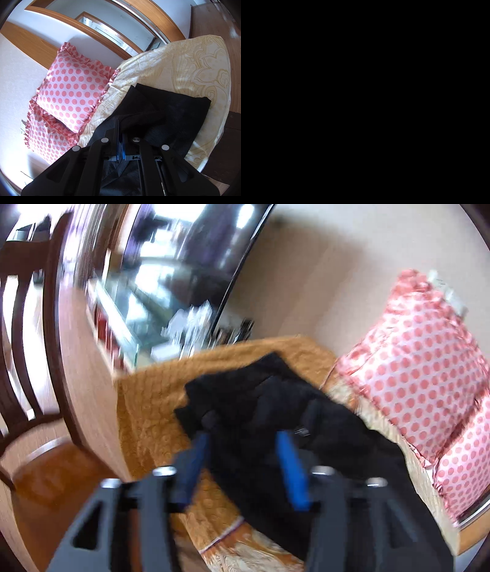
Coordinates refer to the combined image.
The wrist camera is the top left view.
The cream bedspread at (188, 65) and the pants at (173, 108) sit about 9 centimeters from each other.
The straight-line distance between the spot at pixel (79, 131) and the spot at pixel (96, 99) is 20 centimeters.
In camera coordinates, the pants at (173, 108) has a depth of 11 centimeters.
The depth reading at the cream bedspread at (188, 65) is 12 centimeters.
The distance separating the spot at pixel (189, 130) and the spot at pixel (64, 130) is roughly 64 centimeters.
